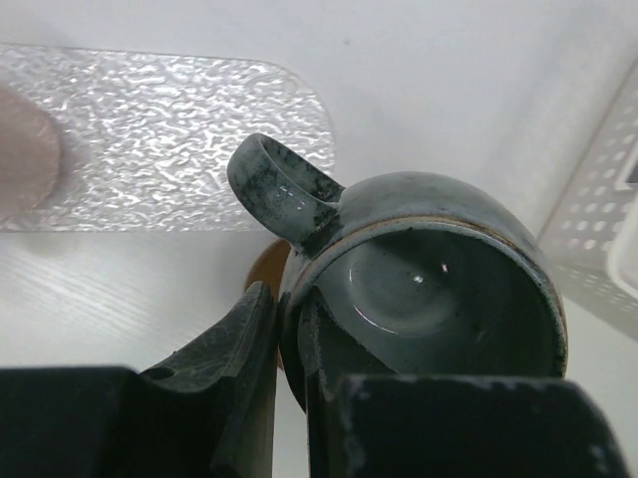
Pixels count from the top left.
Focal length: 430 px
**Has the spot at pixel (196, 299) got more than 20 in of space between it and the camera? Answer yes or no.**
no

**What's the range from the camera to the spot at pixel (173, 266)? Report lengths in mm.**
Around 295 mm.

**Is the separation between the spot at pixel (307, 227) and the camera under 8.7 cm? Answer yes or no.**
no

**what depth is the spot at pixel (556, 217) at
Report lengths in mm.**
About 350 mm.

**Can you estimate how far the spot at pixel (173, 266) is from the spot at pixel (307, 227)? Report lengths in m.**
It comes to 0.198 m.

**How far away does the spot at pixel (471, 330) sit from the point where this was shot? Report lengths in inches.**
Looks like 6.1 in.

